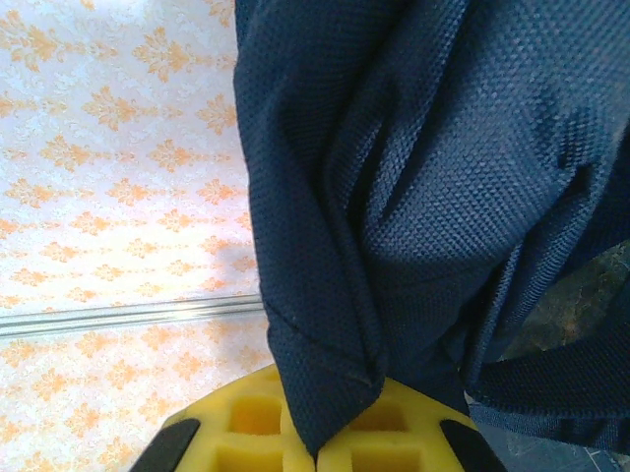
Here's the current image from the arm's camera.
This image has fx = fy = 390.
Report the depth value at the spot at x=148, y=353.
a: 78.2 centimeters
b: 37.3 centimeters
a: 78.2 centimeters
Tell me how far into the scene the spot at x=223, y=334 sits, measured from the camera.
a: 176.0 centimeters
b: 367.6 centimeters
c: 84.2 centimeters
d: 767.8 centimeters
c: 84.2 centimeters
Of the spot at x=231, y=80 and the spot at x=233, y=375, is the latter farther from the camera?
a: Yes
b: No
a: Yes
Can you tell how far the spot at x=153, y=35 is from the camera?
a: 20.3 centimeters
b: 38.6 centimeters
b: 38.6 centimeters
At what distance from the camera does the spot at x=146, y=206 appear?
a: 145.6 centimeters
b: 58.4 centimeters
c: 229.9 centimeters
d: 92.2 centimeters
b: 58.4 centimeters
